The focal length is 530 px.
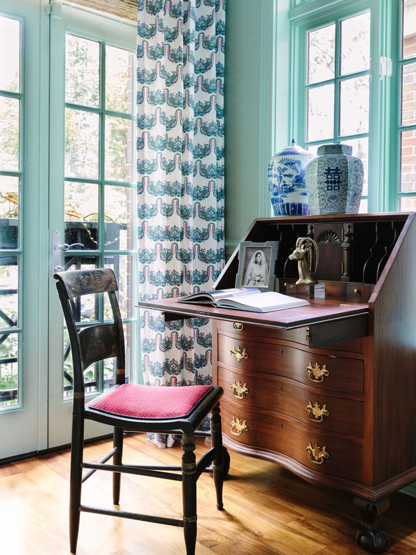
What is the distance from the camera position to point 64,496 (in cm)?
219

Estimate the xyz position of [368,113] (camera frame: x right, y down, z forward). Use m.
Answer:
(0.74, -0.75, 2.43)

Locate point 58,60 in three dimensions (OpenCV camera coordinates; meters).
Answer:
(-0.75, -1.08, 2.65)

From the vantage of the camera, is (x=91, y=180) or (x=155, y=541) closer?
(x=155, y=541)

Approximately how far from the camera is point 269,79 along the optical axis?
2.66m

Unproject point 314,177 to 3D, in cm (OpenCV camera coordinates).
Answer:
(43, -41, 215)

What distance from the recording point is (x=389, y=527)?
1.96 m

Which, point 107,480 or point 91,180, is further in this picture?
point 91,180

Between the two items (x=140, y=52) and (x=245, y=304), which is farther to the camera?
(x=140, y=52)

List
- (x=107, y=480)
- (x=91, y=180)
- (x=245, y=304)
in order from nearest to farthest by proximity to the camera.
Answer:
(x=245, y=304)
(x=107, y=480)
(x=91, y=180)

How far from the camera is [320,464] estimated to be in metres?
1.90

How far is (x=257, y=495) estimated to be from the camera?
2.20 m

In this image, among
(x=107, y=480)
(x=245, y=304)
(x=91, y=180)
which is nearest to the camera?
(x=245, y=304)

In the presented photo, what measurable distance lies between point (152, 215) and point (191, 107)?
1.95 ft

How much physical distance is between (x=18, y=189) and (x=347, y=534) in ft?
6.82

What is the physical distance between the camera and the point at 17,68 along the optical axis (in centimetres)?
256

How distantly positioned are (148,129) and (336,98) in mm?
966

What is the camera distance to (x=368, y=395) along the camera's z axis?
1.78m

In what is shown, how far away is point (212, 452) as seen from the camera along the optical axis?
1.96 metres

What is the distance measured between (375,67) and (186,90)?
942mm

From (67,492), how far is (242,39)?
2.36 m

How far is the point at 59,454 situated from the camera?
8.70ft

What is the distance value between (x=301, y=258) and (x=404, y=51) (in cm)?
105
